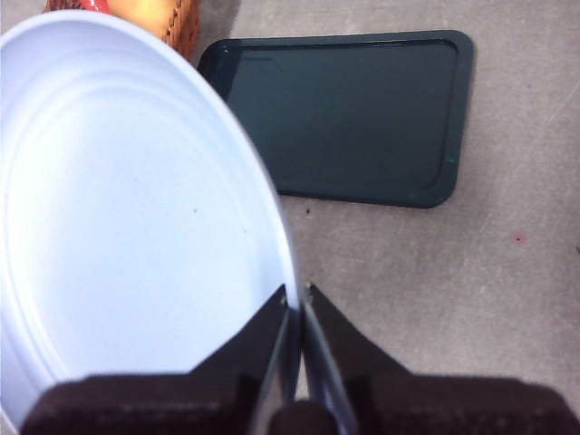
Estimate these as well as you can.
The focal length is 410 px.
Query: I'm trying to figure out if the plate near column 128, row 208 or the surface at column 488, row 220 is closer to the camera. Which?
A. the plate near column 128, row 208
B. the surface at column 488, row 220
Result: A
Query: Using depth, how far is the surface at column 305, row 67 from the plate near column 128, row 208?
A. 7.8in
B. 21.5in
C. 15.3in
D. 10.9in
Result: D
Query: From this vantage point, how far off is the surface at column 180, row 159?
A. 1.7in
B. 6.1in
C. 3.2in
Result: B
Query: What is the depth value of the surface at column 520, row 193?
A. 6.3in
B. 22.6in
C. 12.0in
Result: C
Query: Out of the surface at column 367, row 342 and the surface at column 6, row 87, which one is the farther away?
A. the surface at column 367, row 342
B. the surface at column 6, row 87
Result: B
